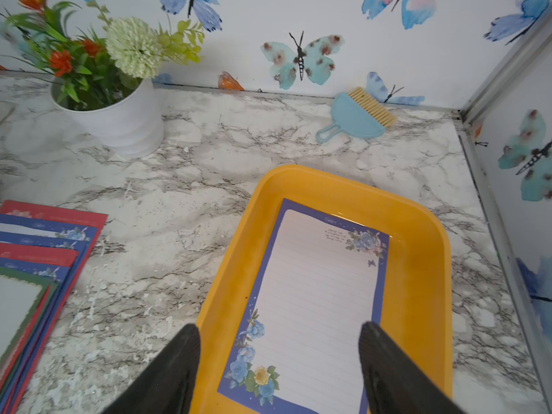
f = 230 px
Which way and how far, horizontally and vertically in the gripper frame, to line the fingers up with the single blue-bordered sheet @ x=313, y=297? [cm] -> right: 5.1 cm / down: 15.0 cm
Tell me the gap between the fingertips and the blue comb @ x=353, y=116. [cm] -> roughly 43.9 cm
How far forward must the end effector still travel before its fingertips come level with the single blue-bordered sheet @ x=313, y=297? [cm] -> roughly 16.1 cm
